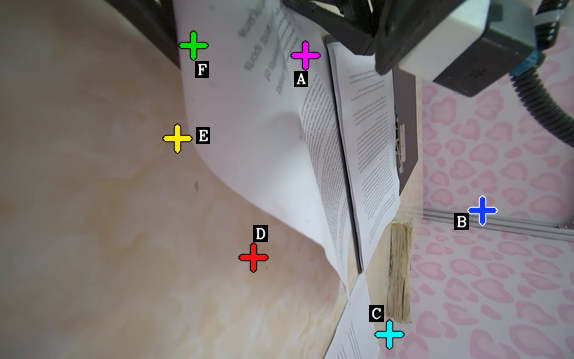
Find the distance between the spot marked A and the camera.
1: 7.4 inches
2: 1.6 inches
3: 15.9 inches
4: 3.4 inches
1
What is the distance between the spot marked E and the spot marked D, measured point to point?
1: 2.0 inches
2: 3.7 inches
2
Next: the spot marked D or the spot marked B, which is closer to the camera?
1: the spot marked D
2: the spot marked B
1
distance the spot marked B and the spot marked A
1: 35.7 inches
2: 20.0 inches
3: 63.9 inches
1
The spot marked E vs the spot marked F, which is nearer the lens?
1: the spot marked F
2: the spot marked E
1
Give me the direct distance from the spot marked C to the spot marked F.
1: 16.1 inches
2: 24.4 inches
2
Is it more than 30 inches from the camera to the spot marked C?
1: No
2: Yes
1
